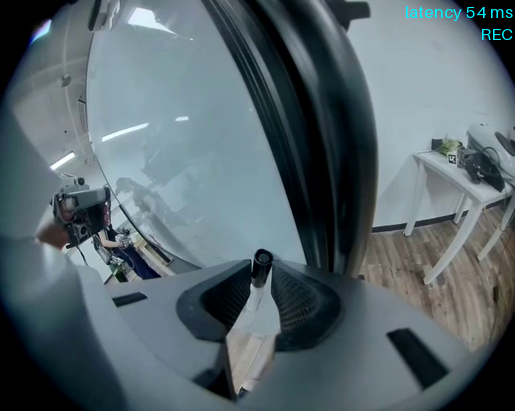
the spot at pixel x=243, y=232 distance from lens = 10.8 centimeters.
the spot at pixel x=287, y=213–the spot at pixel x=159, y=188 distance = 16.6 centimeters.
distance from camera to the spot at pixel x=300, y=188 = 6.2 centimeters.
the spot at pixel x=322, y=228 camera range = 6.8 centimeters.
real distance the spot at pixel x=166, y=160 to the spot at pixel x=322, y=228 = 14.4 centimeters.
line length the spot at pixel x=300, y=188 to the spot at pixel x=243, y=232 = 6.8 centimeters.
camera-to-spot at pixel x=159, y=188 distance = 13.6 centimeters.
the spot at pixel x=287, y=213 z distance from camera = 7.8 centimeters.
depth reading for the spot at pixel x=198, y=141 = 7.2 centimeters.
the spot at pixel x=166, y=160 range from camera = 9.7 centimeters.
